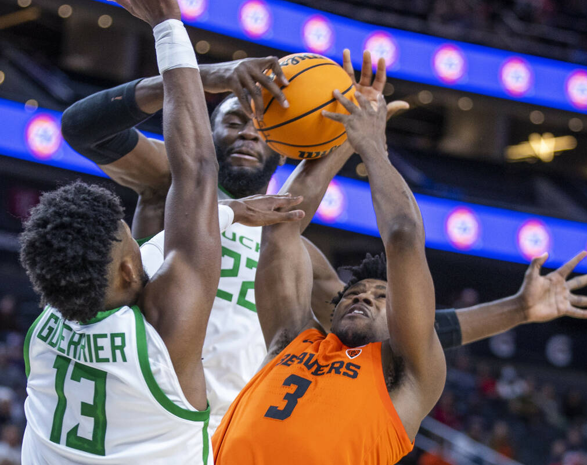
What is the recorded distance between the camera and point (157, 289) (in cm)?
214

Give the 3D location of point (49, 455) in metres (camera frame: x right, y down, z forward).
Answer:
(-0.67, 0.62, 2.16)

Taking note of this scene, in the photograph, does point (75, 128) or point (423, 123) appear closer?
point (75, 128)

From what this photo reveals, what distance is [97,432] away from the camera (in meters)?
2.09

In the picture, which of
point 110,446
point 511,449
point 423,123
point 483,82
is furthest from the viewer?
point 423,123

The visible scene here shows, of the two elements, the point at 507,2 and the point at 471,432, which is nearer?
the point at 471,432

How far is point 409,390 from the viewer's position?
2.82m

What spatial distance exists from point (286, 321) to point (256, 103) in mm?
934

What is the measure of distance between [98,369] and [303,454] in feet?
2.90

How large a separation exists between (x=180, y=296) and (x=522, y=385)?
43.5 ft

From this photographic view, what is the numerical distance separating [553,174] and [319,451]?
59.1 ft

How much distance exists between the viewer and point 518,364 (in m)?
15.9

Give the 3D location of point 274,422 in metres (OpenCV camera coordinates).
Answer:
(-0.07, 0.67, 2.75)

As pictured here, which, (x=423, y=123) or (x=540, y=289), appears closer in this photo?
(x=540, y=289)

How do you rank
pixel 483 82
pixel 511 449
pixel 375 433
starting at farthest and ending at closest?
pixel 483 82 > pixel 511 449 > pixel 375 433

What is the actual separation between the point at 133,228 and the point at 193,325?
1.60 m

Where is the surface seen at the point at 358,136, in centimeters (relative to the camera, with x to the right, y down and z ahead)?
(24, -35, 284)

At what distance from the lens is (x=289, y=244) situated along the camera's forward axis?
11.1 ft

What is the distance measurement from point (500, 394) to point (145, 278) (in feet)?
42.1

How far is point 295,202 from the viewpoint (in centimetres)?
283

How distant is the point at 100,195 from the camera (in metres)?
2.18

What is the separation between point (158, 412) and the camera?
2076 millimetres

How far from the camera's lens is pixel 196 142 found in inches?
89.4
